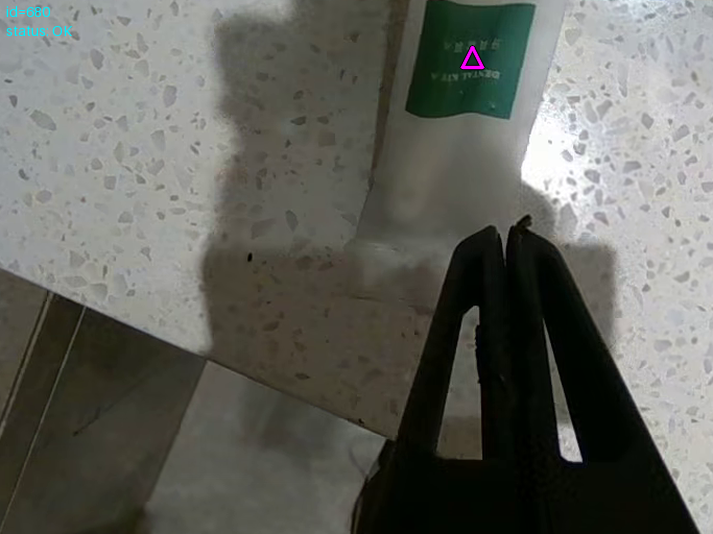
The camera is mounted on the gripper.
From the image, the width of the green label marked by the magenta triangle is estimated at 2.5 centimeters.
